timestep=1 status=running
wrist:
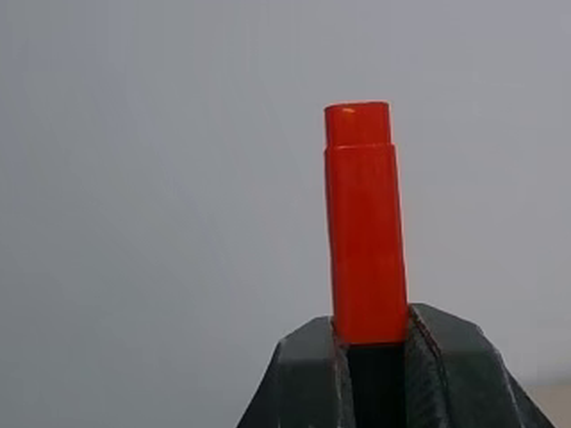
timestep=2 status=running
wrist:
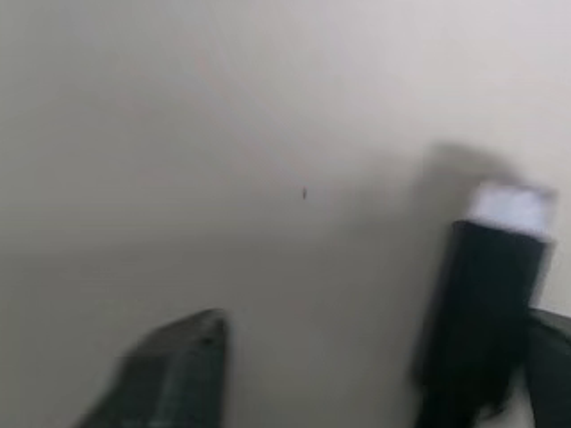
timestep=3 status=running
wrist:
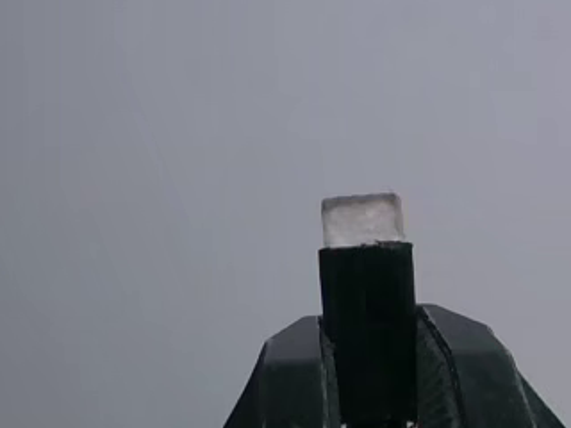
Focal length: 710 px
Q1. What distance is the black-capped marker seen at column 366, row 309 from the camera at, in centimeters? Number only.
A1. 10

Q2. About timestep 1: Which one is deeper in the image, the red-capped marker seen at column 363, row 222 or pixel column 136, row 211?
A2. pixel column 136, row 211

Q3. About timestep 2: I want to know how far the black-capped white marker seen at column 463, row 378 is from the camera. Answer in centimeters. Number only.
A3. 10

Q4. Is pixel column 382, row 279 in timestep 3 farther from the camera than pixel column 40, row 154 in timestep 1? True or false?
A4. false

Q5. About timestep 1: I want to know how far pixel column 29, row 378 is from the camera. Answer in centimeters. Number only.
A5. 81

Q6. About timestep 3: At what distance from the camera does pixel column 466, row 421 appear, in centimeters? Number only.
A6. 7

